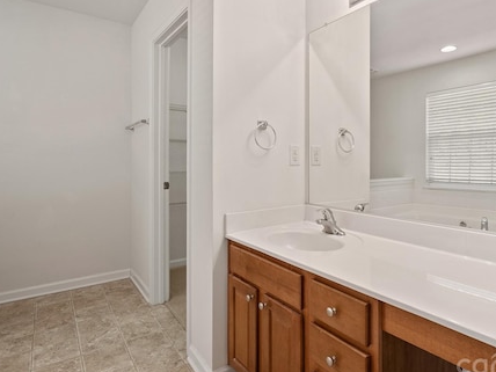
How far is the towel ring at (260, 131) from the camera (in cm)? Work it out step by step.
Opposite edges: (266, 120), (266, 151)
Physical size ~ 17.4 cm
Size in the image = 151 - 120 = 31 px
Focal length ~ 330 px
Distance from the camera = focal length * physical size / size in the image = 330 * 17.4 / 31 = 185.2 cm
